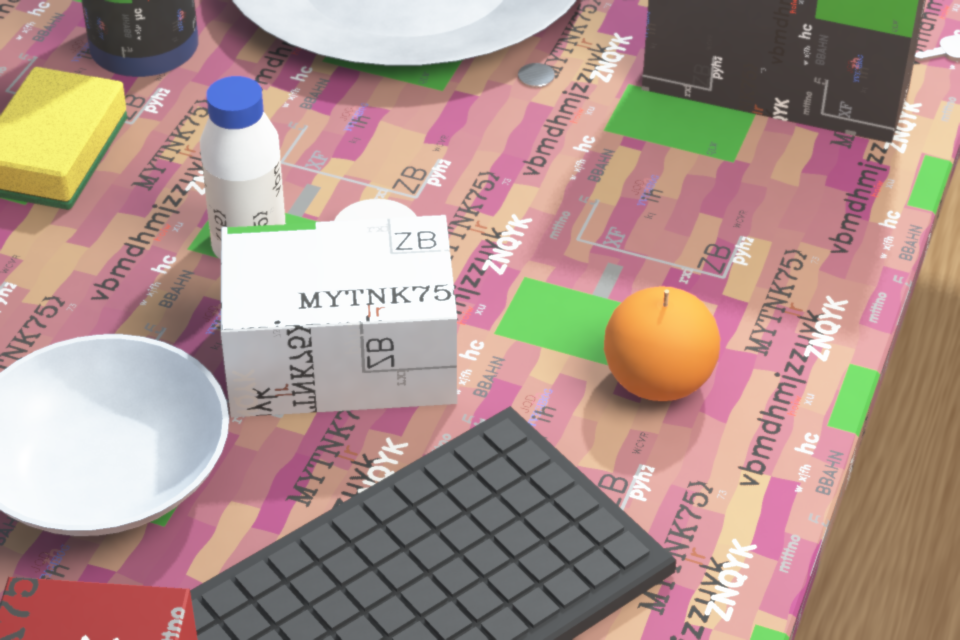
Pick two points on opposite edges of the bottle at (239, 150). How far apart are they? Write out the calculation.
Actual size ~ 8.5 cm
Edges: (231, 76), (248, 225)
Apparent size = sqrt((248 - 231)**2 + (225 - 76)**2) = 150 px
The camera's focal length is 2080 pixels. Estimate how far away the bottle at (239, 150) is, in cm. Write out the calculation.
Depth = focal length * actual size / apparent size = 2080 * 8.5 / 150 = 117.9 cm
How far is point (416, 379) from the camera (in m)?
1.09
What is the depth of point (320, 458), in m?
1.08
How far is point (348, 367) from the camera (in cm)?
107.6
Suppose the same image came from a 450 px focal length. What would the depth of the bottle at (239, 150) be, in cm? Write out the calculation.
Depth = focal length * actual size / apparent size = 450 * 8.5 / 150 = 25.5 cm
